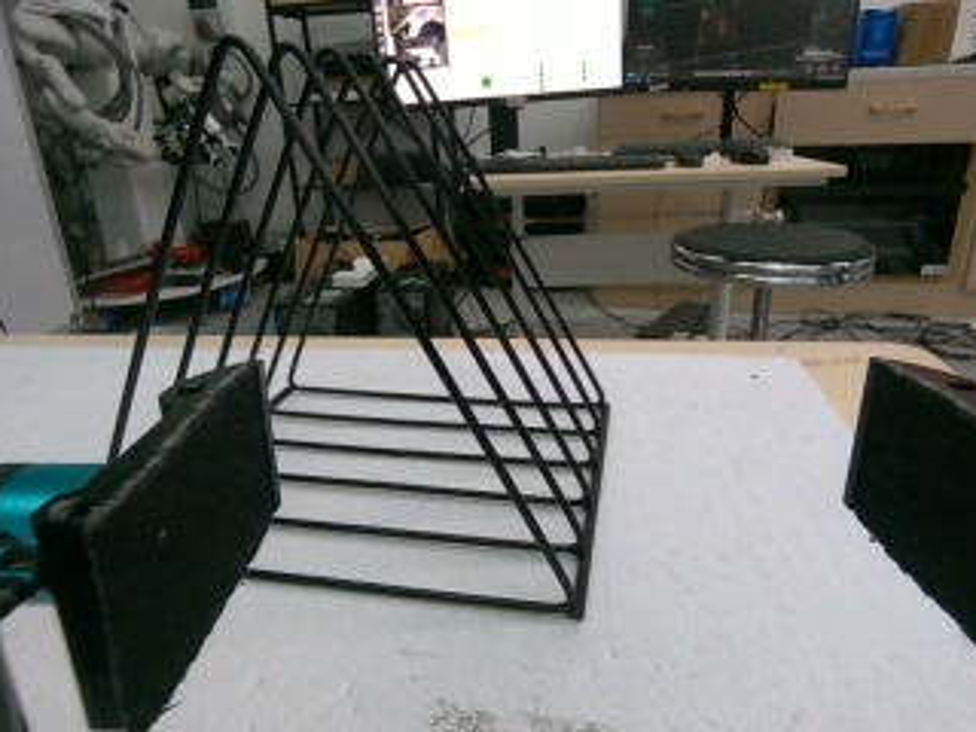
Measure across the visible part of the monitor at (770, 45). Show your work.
Actual size ≈ 53.3 cm
Edge pixels: (626, 45), (852, 45)
Size in pixels = 852 − 626 = 226 px
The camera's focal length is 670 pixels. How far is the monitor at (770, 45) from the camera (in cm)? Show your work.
Depth = focal length × actual size ÷ size in pixels = 670 × 53.3 ÷ 226 = 158.0 cm
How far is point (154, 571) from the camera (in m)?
0.066
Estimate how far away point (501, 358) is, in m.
0.446
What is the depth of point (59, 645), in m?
0.217
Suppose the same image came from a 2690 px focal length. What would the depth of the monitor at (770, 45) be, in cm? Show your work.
Depth = focal length × actual size ÷ size in pixels = 2690 × 53.3 ÷ 226 = 634.4 cm
